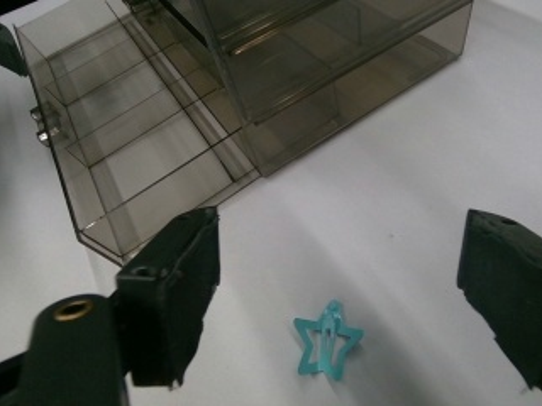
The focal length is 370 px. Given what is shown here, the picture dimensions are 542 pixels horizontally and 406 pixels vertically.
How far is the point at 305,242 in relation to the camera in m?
0.158

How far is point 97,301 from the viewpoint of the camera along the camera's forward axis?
67 millimetres

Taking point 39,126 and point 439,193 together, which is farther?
point 39,126

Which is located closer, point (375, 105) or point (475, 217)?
point (475, 217)

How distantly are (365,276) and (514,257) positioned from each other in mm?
76

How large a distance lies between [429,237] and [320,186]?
0.178 ft

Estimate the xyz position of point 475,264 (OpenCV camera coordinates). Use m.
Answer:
(0.048, 0.014, 0.082)

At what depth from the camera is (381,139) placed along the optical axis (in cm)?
17.9

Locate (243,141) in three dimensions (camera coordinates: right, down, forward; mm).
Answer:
(-12, -28, 166)

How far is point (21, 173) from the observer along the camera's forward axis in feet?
0.785

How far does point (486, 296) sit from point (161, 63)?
0.254 m

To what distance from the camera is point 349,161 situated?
176 millimetres

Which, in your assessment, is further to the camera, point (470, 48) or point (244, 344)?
point (470, 48)

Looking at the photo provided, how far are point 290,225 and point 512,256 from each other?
104mm

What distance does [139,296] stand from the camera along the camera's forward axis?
0.218 feet

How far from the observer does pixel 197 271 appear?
82mm

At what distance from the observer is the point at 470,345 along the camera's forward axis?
119 mm
